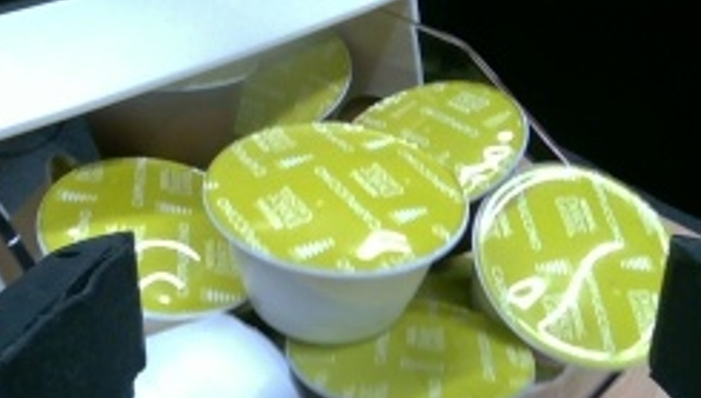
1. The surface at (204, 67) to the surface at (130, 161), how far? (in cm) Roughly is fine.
about 3 centimeters
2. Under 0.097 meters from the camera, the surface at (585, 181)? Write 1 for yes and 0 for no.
0
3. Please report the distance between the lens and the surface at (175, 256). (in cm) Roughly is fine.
about 14 centimeters
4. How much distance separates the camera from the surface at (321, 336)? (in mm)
about 125 millimeters
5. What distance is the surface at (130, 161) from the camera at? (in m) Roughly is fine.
about 0.16 meters
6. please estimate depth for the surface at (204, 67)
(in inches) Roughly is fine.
about 6 inches
